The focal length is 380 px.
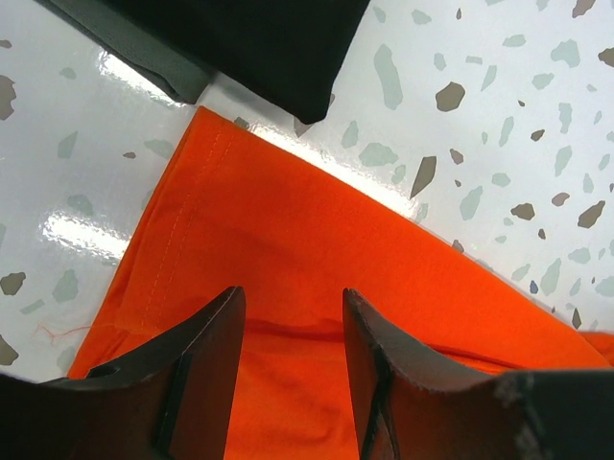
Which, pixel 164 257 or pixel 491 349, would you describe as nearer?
pixel 164 257

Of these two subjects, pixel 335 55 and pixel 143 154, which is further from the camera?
pixel 143 154

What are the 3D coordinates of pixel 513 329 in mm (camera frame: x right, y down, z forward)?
(131, 63, 241)

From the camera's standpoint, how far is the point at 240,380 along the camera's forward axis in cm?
19.8

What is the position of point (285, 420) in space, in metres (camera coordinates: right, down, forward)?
(-0.016, 0.108, 0.215)

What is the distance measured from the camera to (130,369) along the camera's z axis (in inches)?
2.79

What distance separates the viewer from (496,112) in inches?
8.49

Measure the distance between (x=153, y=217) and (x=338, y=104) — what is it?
4.14 inches

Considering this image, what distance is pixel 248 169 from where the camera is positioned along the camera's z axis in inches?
6.94

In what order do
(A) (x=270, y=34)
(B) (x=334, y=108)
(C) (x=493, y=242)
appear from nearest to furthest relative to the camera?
(A) (x=270, y=34), (B) (x=334, y=108), (C) (x=493, y=242)

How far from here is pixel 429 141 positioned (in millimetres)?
208

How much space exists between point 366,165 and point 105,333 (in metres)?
0.16

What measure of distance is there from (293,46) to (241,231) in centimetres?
8.7

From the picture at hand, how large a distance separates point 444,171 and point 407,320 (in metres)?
0.09

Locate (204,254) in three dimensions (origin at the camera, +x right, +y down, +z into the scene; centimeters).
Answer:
(-5.2, 1.0, 18.0)

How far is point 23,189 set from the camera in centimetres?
16.1

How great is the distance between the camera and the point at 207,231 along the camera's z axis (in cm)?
17.9

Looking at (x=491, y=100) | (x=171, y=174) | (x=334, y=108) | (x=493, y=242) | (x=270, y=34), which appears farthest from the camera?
(x=493, y=242)

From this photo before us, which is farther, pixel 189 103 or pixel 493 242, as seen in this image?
pixel 493 242

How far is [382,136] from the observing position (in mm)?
200

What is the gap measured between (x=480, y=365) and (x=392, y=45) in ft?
0.66

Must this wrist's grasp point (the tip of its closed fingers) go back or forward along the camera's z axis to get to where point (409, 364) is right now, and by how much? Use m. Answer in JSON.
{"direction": "back", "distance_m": 0.072}

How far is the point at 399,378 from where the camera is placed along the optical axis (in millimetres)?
63

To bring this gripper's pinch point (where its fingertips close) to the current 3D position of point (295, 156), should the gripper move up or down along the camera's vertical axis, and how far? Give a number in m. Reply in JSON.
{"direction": "up", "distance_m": 0.062}

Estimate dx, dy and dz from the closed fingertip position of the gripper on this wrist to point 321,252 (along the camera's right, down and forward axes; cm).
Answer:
(1.3, -1.4, 5.1)

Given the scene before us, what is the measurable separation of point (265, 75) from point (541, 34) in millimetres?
174

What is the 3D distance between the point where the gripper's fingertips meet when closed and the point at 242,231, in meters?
0.05
